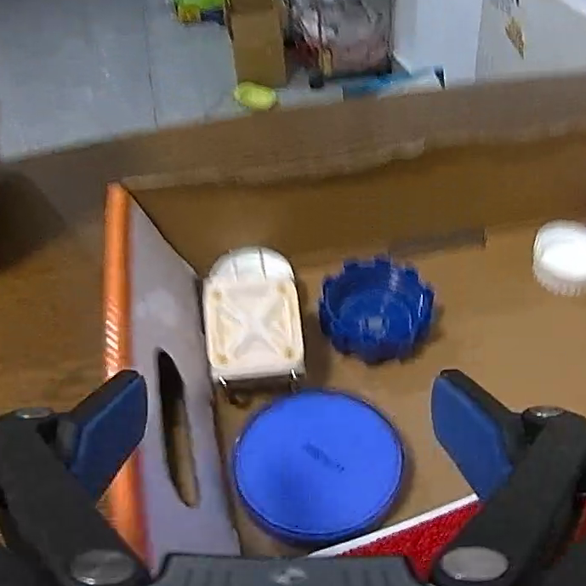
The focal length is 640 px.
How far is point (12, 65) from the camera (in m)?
2.44
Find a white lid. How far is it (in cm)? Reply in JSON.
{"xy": [571, 253], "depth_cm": 31.8}
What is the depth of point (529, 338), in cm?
29.6
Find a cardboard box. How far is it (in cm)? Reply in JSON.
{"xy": [253, 8], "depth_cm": 199.4}
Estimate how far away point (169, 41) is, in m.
2.47
